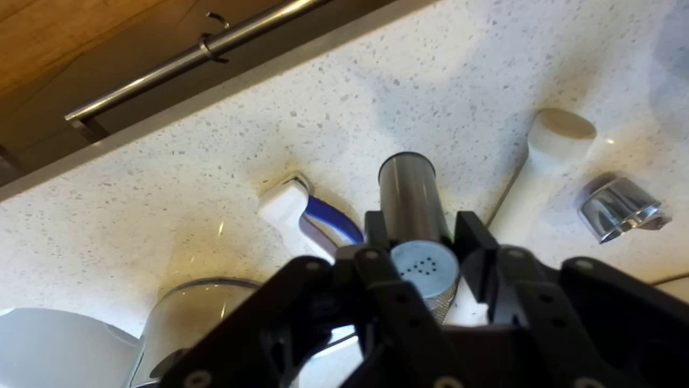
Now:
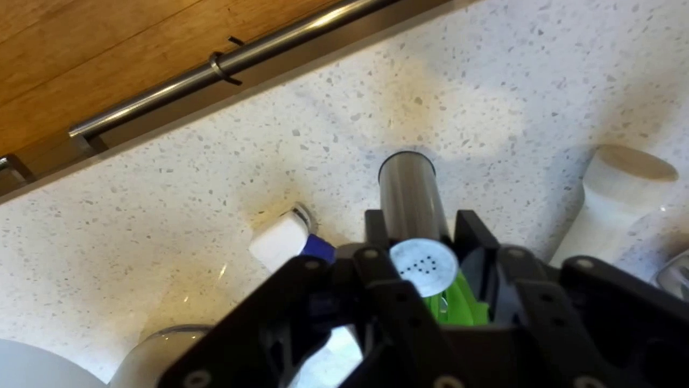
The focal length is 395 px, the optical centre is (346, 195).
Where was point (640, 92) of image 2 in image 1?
[571, 66]
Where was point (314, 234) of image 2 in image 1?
[312, 195]
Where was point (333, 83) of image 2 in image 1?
[324, 71]
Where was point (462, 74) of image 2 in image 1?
[432, 59]
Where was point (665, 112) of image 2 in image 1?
[590, 80]
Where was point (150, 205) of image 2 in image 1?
[165, 182]
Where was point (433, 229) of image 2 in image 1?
moved
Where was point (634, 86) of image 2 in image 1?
[567, 62]
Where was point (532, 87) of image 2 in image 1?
[488, 66]
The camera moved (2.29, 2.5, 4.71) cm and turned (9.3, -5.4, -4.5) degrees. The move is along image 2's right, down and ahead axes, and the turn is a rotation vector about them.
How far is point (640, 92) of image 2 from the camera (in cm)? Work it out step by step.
Same point in image 1: (571, 66)
Lens distortion: small
Corrected for the turn = (571, 66) rotated by (-9.3, 5.4, 4.5) degrees = (621, 148)
Disparity in y = 148 - 92 = 56 px
Pixels from centre = 148 - 195 = -47 px
Depth = (focal length * move down - pixels from centre * move ahead) / disparity = (395 * 2.5 - (-47) * 4.71) / 56 = (987.5 - (-221.37)) / 56 = 1208.87 / 56 = 21.6 cm
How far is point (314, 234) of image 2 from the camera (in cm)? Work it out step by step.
Same point in image 1: (312, 195)
Lens distortion: small
Corrected for the turn = (312, 195) rotated by (-9.3, 5.4, 4.5) degrees = (347, 258)
Disparity in x = 347 - 314 = 33 px
Pixels from centre = 347 - 346 = 1 px
Depth = (focal length * move right - pixels from centre * move ahead) / disparity = (395 * 2.29 - 1 * 4.71) / 33 = (904.55 - 4.71) / 33 = 899.84 / 33 = 27.3 cm
